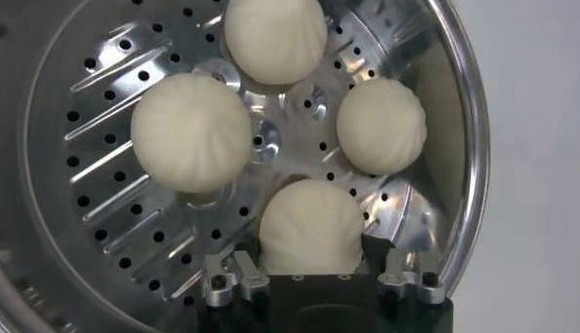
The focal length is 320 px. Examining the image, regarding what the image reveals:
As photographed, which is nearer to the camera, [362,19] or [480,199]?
[480,199]

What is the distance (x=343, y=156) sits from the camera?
26.1 centimetres

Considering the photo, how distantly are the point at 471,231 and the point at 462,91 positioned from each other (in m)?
0.105

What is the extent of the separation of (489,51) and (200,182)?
0.452 m

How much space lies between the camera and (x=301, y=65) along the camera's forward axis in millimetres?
222

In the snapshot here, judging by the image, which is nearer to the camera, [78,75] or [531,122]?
[78,75]

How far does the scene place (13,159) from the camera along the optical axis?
0.181 metres

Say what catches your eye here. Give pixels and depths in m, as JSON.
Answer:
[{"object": "perforated tray", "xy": [101, 182], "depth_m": 0.203}]

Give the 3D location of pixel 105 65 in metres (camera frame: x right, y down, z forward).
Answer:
(-0.119, -0.065, 0.210)

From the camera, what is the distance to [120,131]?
0.689 ft

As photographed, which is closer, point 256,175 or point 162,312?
point 162,312

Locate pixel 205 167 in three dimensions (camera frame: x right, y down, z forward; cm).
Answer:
(-4.9, 0.1, 18.8)

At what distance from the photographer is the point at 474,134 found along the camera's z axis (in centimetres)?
23.4

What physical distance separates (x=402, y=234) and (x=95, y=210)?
0.226m

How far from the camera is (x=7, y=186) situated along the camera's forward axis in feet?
0.567

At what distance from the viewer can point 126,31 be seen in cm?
21.6

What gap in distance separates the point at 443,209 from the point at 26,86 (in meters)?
0.288

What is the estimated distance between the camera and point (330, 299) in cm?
14.5
